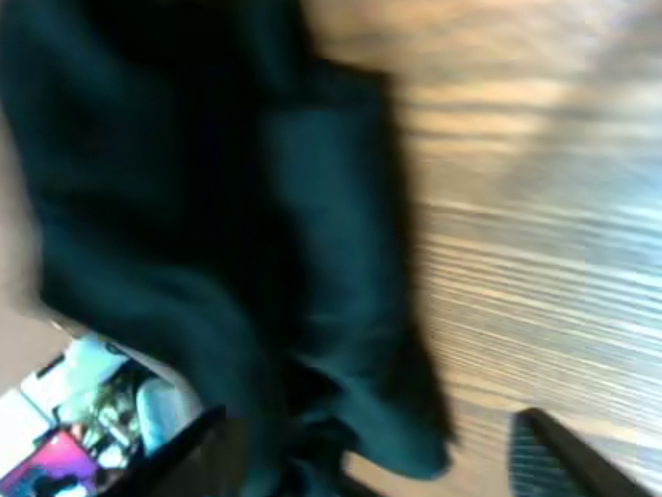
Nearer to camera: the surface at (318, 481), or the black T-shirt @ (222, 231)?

black T-shirt @ (222, 231)

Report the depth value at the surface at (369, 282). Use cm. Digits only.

18.3

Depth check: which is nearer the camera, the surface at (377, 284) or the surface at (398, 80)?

surface at (398, 80)

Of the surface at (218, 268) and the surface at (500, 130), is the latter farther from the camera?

nope

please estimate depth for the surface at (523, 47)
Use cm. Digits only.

12.5

